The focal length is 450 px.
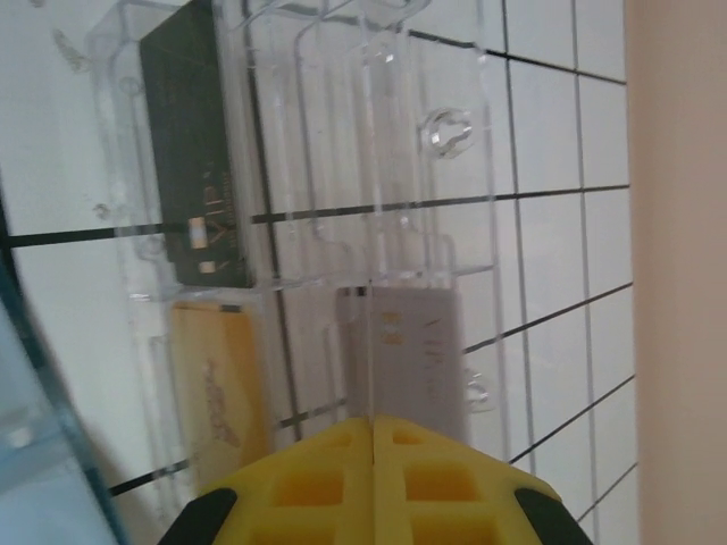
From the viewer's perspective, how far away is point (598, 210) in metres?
0.41

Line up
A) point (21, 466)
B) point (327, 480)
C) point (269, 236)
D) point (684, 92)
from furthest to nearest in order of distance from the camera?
point (684, 92)
point (269, 236)
point (21, 466)
point (327, 480)

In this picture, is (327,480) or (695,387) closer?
(327,480)

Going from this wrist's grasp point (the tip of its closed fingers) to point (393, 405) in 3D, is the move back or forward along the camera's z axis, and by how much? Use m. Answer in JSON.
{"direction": "forward", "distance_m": 0.071}

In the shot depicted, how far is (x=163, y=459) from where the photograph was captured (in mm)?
184

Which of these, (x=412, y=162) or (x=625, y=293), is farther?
(x=625, y=293)

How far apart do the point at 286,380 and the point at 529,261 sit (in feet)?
0.71

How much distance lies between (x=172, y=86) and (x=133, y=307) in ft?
0.28

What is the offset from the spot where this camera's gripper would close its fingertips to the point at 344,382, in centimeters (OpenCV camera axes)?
(-1.2, 2.1, 14.6)

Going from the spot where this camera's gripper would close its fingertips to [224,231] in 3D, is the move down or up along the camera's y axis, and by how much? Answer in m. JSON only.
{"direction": "up", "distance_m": 0.050}

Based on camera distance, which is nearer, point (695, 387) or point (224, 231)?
point (224, 231)

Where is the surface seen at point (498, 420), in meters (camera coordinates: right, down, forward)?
(0.098, 0.105, 0.326)

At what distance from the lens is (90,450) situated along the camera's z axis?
167 mm

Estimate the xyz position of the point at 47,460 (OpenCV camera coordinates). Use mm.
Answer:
(-106, 61, 149)

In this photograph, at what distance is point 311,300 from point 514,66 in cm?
23.4

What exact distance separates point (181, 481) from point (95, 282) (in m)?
0.09

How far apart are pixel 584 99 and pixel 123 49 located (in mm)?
365

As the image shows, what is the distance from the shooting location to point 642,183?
1.490 feet

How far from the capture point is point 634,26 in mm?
436

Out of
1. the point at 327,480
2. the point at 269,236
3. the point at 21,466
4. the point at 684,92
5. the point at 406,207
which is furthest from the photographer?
the point at 684,92

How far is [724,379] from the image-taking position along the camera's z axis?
434 millimetres

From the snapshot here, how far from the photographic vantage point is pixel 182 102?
154 millimetres

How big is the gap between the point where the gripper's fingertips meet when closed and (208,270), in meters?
0.10

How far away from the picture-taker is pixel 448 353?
0.516 feet

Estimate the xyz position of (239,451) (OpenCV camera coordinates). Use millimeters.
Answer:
(-45, 64, 163)

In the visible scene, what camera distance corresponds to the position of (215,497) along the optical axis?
62mm

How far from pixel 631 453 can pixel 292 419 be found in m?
0.42
